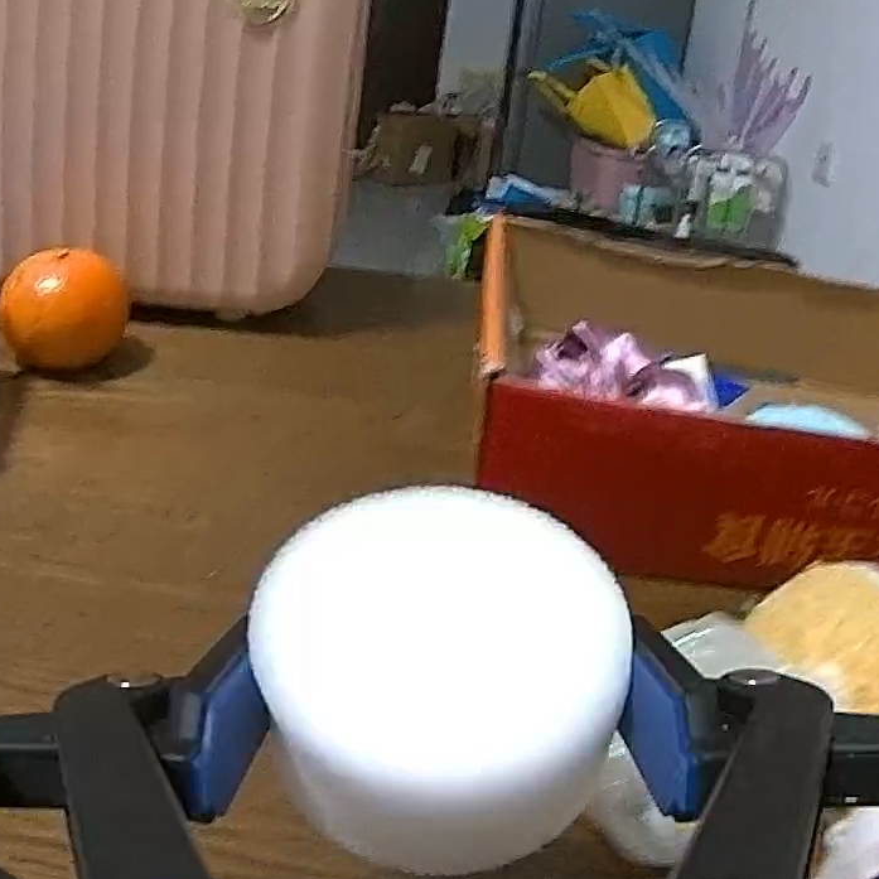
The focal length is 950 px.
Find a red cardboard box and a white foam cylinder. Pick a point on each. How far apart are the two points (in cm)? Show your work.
Red cardboard box: pixel (694, 498), depth ≈ 32.4 cm
White foam cylinder: pixel (442, 646), depth ≈ 12.4 cm
Offset across the image ≈ 8.7 cm
Depth offset = 32.4 - 12.4 = 20.0 cm
Distance = √(offset across the image² + depth offset²) = √(8.7² + 20.0²) = 21.8 cm
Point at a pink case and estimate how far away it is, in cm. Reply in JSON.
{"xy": [112, 48], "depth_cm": 42.9}
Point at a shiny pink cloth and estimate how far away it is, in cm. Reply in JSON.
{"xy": [595, 362], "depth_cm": 40.5}
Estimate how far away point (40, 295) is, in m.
0.408
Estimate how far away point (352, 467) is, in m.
0.389
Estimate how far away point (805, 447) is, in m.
0.311
